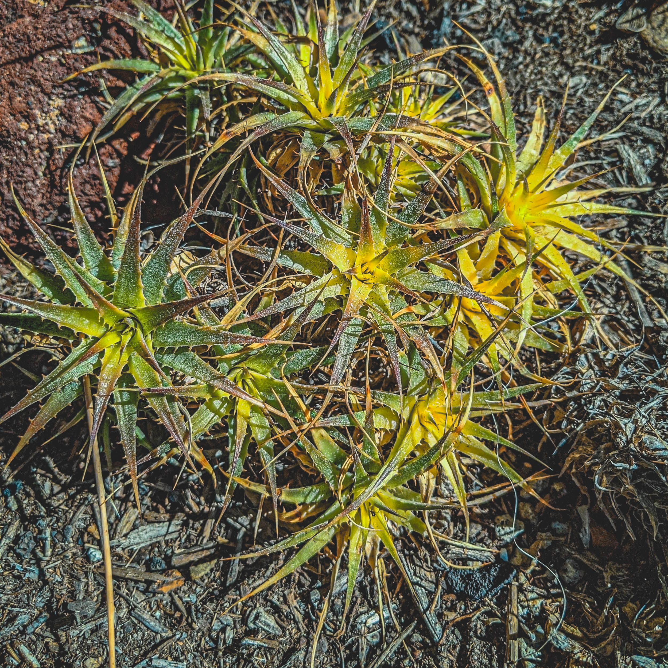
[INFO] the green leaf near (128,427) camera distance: 43.5 cm
